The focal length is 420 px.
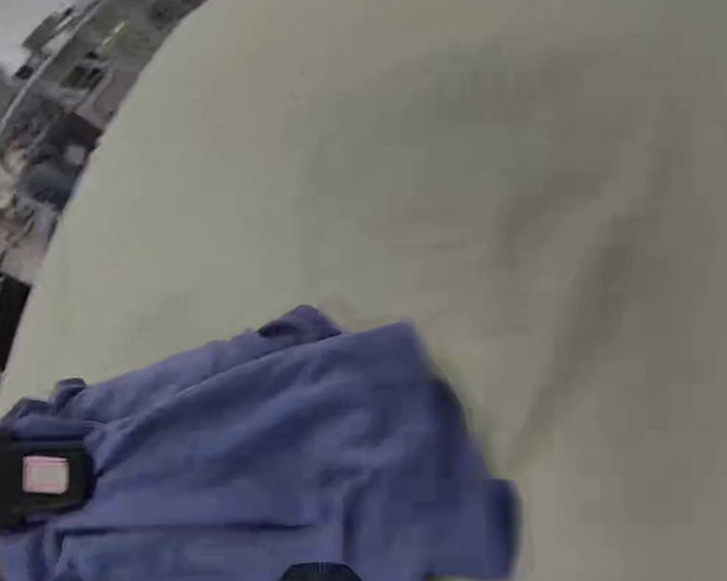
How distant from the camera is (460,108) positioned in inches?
12.20

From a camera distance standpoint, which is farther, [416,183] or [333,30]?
[333,30]

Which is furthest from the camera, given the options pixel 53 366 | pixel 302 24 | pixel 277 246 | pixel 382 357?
pixel 302 24

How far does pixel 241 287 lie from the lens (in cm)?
32.8

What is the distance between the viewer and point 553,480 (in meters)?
0.168

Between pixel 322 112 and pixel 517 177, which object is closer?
pixel 517 177

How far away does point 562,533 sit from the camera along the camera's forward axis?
6.08 inches

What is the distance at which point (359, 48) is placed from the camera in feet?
1.413

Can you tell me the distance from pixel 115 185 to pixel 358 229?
1.786 ft

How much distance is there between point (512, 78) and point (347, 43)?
0.232 meters

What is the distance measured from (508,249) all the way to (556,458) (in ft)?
0.392

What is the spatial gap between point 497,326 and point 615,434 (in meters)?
0.083

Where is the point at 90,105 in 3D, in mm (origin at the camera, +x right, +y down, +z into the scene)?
(-973, -758, 1270)

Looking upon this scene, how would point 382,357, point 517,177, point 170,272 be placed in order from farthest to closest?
point 170,272 > point 517,177 > point 382,357

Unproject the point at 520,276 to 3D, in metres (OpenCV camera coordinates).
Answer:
(0.087, -0.011, 0.226)

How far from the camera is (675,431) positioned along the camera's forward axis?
0.501 feet

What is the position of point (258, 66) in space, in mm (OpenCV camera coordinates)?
(-137, -329, 543)

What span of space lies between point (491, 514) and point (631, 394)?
0.089m

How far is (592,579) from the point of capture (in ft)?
0.451

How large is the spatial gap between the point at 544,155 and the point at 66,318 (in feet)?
1.987

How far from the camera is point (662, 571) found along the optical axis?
0.125 meters

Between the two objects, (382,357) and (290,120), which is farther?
(290,120)

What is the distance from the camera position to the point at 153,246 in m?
0.441
